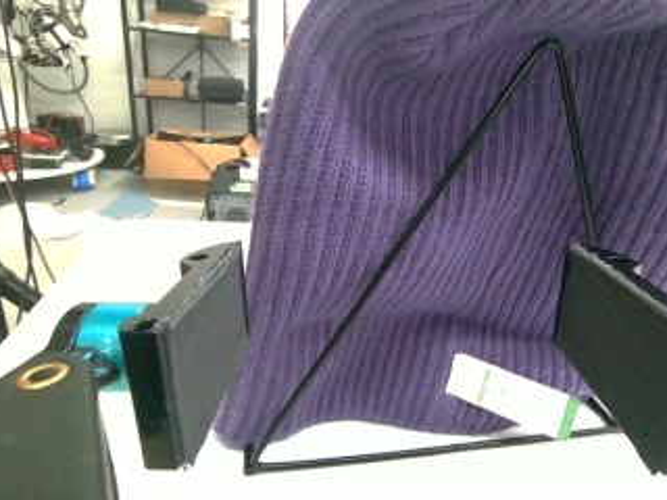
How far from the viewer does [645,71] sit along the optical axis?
153 mm

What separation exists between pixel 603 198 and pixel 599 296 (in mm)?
106

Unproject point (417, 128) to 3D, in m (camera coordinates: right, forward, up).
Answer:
(0.029, 0.154, 0.042)

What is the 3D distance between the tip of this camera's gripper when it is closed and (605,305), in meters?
0.045

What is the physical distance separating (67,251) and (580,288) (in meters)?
2.011

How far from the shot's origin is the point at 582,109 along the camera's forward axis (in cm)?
16.5

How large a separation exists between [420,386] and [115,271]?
27.5cm

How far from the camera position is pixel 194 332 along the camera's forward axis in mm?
79

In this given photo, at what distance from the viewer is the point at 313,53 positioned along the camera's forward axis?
5.11 inches

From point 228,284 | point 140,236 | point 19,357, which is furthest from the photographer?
point 140,236

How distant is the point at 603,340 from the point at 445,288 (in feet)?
0.356

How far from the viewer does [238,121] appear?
301.4 centimetres

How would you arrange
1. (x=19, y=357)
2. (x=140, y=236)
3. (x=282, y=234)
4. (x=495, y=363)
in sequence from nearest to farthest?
(x=282, y=234), (x=495, y=363), (x=19, y=357), (x=140, y=236)

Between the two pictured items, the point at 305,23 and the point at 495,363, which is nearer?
the point at 305,23

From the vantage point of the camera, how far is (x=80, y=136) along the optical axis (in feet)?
8.858

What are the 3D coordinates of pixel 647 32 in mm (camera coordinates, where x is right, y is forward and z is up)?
(107, 147, 74)

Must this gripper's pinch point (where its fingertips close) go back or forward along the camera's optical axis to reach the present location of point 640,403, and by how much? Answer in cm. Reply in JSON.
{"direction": "back", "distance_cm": 3.7}

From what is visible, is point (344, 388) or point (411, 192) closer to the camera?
point (411, 192)

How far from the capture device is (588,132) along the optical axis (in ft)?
0.549

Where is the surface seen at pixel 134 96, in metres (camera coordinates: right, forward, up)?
(-1.155, 2.673, 0.893)

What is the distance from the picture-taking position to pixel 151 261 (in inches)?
15.69

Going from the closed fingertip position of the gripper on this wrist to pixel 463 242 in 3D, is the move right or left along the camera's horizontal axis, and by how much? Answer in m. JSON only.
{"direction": "right", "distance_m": 0.035}

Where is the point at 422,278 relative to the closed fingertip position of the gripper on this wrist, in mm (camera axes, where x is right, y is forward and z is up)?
(19, 69, -5)

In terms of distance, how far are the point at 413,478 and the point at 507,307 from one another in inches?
3.43

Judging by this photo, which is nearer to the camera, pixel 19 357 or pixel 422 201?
pixel 422 201

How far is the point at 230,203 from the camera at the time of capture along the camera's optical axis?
1.463 meters

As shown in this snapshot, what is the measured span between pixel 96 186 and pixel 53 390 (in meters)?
2.749
